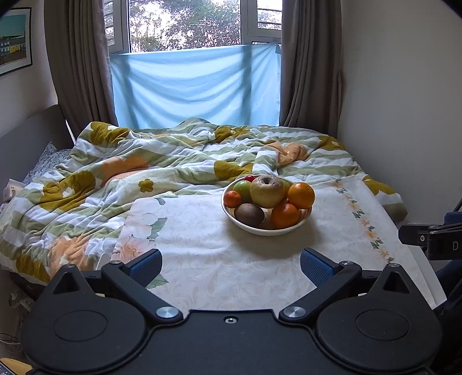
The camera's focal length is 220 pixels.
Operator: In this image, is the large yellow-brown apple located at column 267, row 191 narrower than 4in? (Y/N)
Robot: Y
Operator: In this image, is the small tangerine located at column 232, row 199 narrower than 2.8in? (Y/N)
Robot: Y
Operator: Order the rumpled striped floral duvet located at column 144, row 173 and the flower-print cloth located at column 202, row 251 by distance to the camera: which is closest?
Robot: The flower-print cloth is closer to the camera.
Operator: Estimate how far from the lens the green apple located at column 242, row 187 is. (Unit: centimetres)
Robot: The depth is 45.9cm.
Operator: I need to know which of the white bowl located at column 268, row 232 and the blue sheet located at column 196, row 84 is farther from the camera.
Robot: The blue sheet sits farther back.
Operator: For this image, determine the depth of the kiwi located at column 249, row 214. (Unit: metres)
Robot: About 0.408m.
